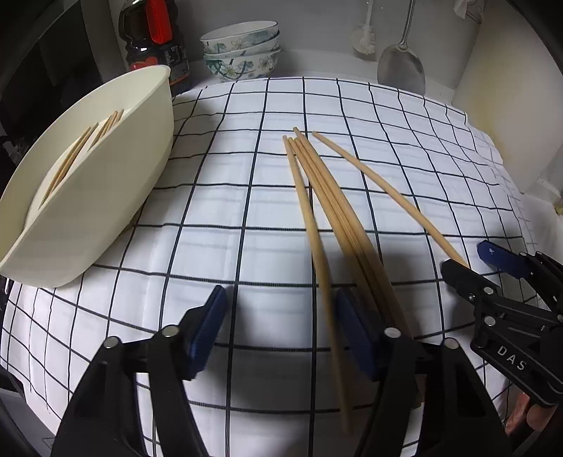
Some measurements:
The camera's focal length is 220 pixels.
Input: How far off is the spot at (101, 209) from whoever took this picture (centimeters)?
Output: 10.1 centimeters
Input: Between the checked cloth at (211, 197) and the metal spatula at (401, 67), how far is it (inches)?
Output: 13.4 inches
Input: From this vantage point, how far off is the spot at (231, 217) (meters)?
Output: 0.151 meters
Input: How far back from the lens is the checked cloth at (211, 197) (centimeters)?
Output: 15.9 centimeters
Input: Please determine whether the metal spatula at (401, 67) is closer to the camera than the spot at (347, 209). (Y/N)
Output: N
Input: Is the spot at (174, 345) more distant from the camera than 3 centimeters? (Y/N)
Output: Y
